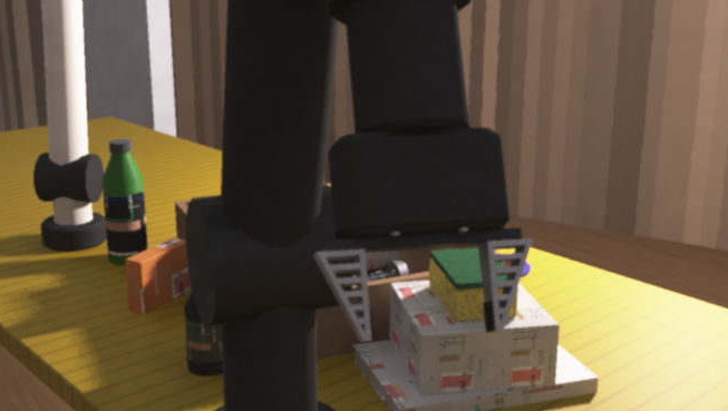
As far as I can tell, the sponge at 462,283 is 85.6 cm from the camera.
The z-distance from the camera to the bottle at 124,204 is 121.0 cm.
The segment joining the spot at 122,90 and the box at 157,276 has a length of 154.1 cm.
The range from the camera to the box at 157,276 is 108.7 cm.
Looking at the spot at 274,343 and the spot at 122,90, the camera sits closer to the spot at 274,343.
The depth of the spot at 25,194 is 157.4 cm.
The spot at 91,184 sits 128.7 cm from the camera.
Straight-line distance, the bottle at 124,204 to the sponge at 462,283: 55.2 cm.
